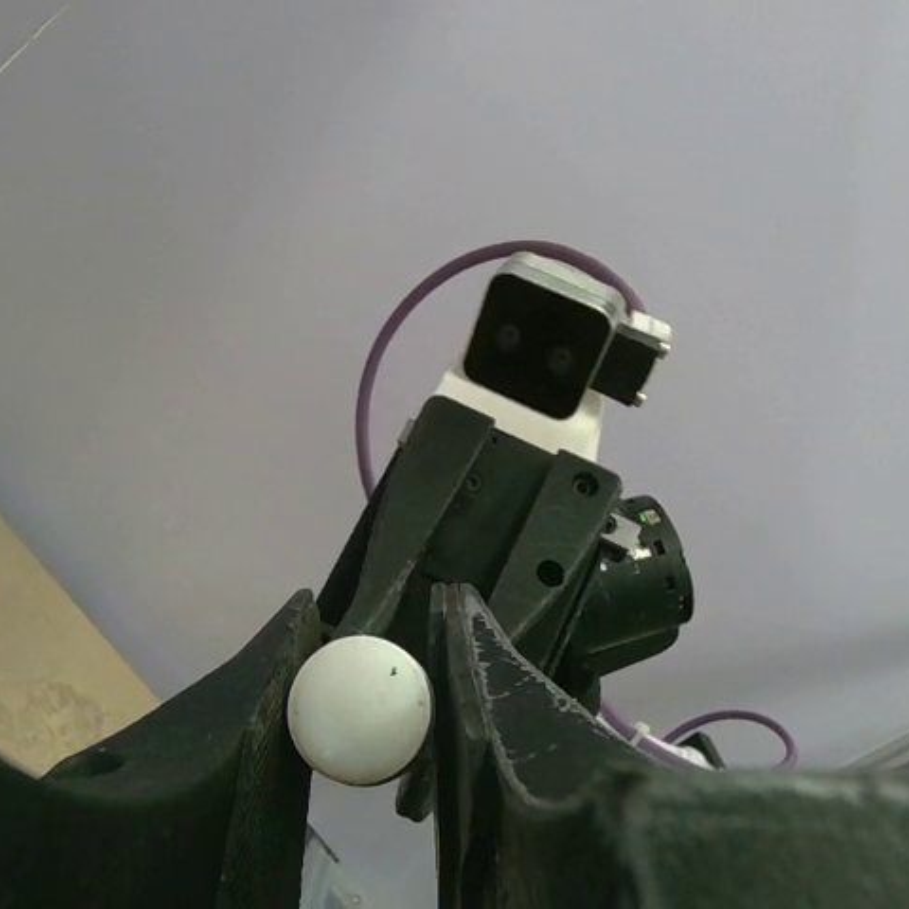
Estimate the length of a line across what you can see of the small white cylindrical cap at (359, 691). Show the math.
True span ≈ 2.1 cm
Endpoints: (359, 637), (359, 784)
Span in pixels = 784 − 637 = 147 px
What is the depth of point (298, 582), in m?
0.826
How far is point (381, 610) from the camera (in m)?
0.199
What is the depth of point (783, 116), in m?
0.676
